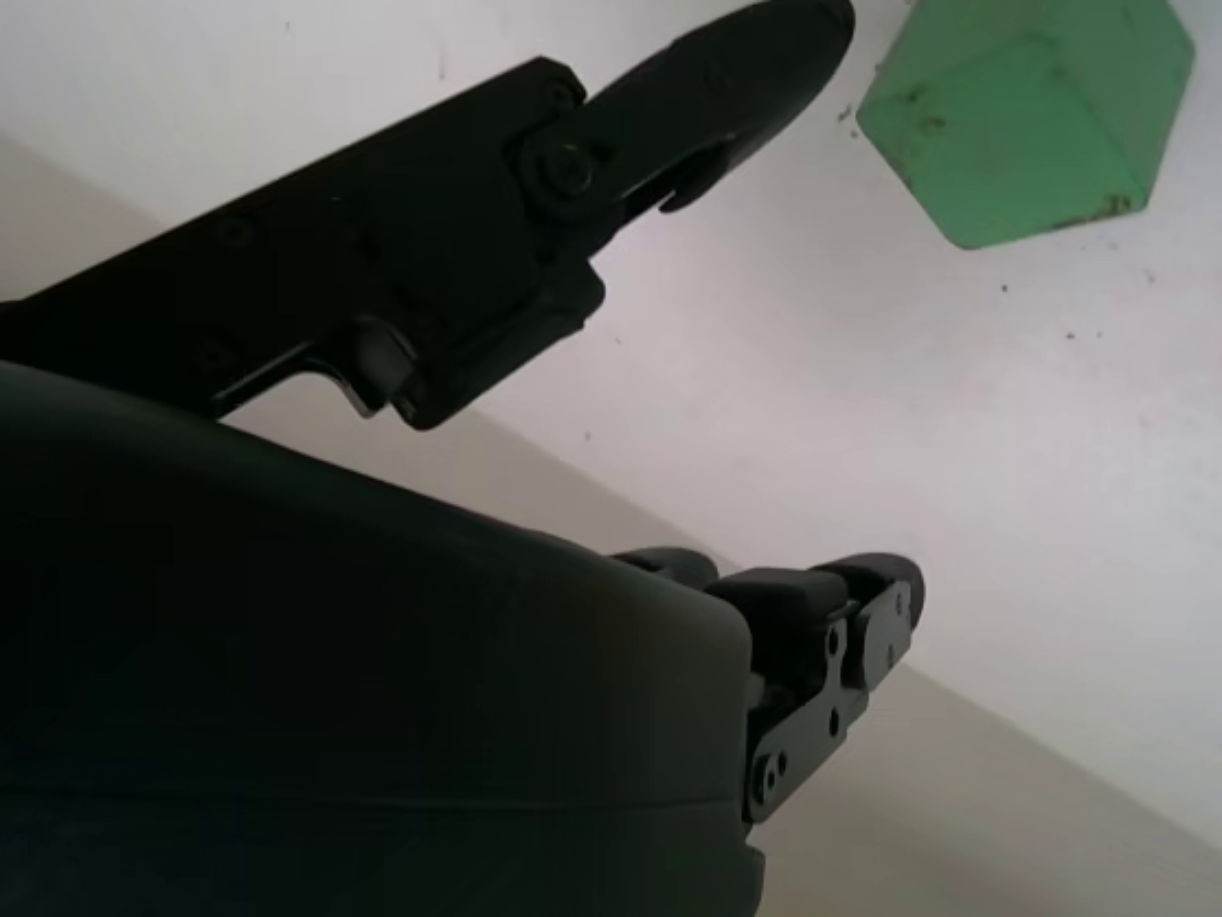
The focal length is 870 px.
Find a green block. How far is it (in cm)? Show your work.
Position in the image: (1023, 99)
Opposite edges: (898, 170), (1174, 17)
Apparent size = sqrt((1174 - 898)^2 + (170 - 17)^2) = 316 px
Real size ≈ 6.7 cm
Distance = focal length * real size / apparent size = 870 * 6.7 / 316 = 18.4 cm
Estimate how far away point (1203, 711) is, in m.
0.52
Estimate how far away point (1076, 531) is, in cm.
41.4
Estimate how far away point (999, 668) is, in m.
0.64
